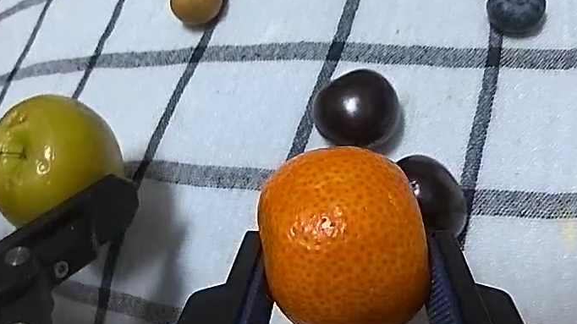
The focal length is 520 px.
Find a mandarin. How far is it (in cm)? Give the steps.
Pixel: (342, 242)
Edge pixels: (263, 260), (427, 228)
Span in pixels = √((427 − 263)² + (260 − 228)²) = 167 px
Actual span ≈ 3.4 cm
Depth = focal length × actual span / span in pixels = 520 × 3.4 / 167 = 10.6 cm
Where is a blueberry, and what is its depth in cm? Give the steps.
Pixel: (517, 5)
Edge pixels: (486, 7), (546, 7)
Span in pixels = 546 − 486 = 60 px
Actual span ≈ 2.2 cm
Depth = focal length × actual span / span in pixels = 520 × 2.2 / 60 = 19.1 cm
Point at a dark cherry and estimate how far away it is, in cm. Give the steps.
Pixel: (439, 191)
Edge pixels: (419, 155), (458, 236)
Span in pixels = √((458 − 419)² + (236 − 155)²) = 90 px
Actual span ≈ 2.7 cm
Depth = focal length × actual span / span in pixels = 520 × 2.7 / 90 = 15.6 cm
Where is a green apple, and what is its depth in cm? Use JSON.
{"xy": [46, 157], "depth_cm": 13.6}
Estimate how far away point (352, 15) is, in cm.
20.7
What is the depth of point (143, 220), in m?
0.186
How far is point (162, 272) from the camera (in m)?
0.175
